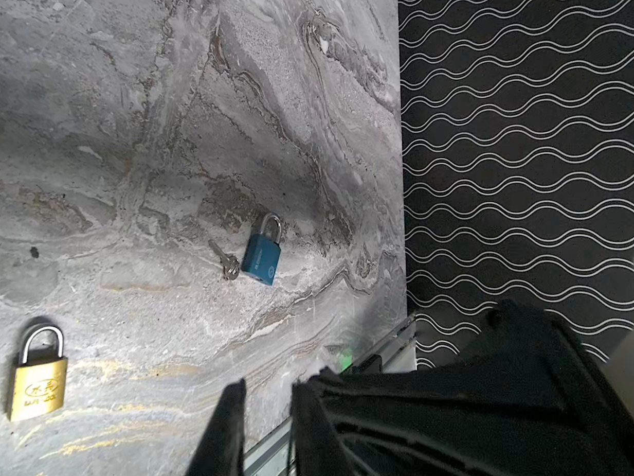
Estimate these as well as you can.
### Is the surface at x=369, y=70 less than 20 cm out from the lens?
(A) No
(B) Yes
A

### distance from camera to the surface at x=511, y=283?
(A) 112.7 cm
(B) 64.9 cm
B

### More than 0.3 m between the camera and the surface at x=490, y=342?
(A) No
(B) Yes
A

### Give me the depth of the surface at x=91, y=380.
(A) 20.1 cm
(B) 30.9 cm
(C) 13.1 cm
A

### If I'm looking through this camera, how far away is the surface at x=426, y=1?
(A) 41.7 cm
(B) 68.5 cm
B

